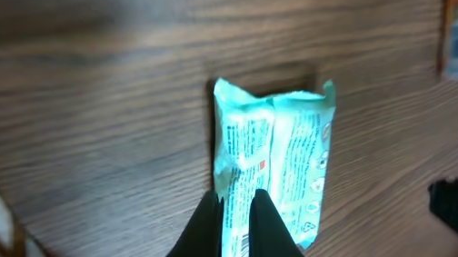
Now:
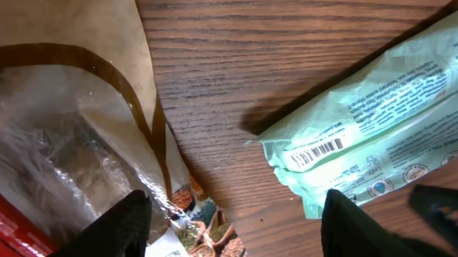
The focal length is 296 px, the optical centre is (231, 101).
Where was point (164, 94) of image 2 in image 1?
[21, 212]
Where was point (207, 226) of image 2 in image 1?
out of view
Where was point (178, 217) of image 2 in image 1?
out of view
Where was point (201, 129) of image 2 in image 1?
[68, 232]
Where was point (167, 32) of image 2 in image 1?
[8, 162]
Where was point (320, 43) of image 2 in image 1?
[150, 137]
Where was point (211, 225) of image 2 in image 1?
out of view
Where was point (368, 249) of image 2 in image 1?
on the gripper
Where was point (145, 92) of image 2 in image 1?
out of view
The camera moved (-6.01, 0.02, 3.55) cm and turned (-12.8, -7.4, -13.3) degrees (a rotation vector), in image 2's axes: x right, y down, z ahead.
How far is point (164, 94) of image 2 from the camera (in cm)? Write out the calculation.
Match in image 1: (21, 212)
Lens distortion: small
With the camera's turn undone = (21, 212) rotated by (12.8, 7.4, 13.3) degrees = (70, 96)
Shift in x = 70 - 164 = -94 px
Pixels from centre = 70 - 231 = -161 px
Depth = (focal length * move right - pixels from centre * move ahead) / shift = (296 * (-6.01) - (-161) * 3.55) / (-94) = (-1778.96 - (-571.55)) / (-94) = -1207.41 / (-94) = 12.8 cm
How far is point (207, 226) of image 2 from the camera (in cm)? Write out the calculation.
Match in image 1: out of view, so can't triangulate
Estimated depth ~ 14.1 cm
